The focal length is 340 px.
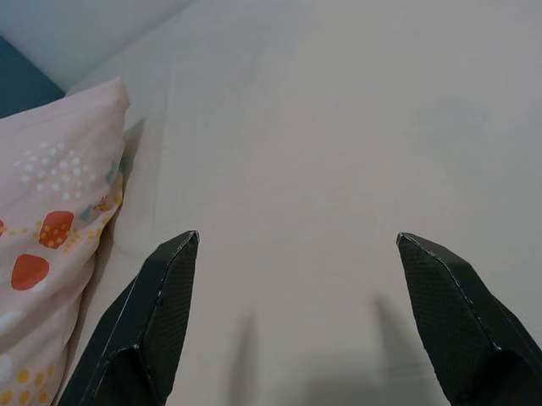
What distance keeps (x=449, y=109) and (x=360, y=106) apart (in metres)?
0.072

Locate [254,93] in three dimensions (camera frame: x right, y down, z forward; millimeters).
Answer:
(-19, -123, 402)

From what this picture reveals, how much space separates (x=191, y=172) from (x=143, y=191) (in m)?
0.065

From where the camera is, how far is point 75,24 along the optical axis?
2.727 ft

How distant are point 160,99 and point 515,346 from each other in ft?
1.805

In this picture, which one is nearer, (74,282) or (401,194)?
(401,194)

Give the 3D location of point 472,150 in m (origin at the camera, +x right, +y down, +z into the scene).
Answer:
(0.124, -0.029, 0.209)

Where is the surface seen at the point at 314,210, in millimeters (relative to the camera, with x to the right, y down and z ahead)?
(30, 8, 238)

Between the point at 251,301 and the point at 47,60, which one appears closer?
the point at 251,301

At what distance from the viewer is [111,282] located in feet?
1.008

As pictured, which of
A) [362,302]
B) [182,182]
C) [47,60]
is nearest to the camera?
[362,302]

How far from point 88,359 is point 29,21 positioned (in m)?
1.039

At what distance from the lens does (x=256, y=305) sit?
0.211m

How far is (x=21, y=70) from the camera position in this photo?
0.863m

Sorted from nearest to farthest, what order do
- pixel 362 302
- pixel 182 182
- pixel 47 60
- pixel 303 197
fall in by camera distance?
pixel 362 302 < pixel 303 197 < pixel 182 182 < pixel 47 60

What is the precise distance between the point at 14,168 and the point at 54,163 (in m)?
0.037

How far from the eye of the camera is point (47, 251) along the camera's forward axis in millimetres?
300

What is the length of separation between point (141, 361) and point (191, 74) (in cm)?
53.3

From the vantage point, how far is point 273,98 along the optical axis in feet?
1.226

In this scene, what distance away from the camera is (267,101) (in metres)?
0.377

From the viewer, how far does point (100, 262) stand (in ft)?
1.118

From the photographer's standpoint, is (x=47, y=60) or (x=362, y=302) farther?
(x=47, y=60)

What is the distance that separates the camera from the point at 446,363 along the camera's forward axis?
0.081 meters
